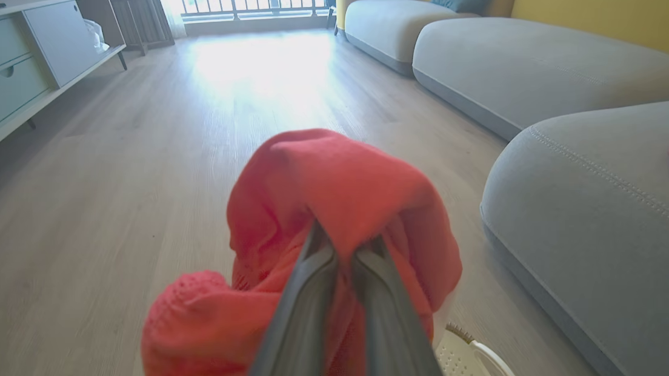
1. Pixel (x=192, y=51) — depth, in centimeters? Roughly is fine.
241 centimeters
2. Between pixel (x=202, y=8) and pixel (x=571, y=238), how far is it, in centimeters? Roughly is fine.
365 centimeters
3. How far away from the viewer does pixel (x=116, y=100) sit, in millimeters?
1598 millimeters
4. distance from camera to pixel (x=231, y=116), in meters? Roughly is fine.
1.38 meters
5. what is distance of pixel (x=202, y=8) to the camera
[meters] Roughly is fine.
3.03 meters
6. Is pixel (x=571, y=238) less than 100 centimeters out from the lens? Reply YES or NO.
YES
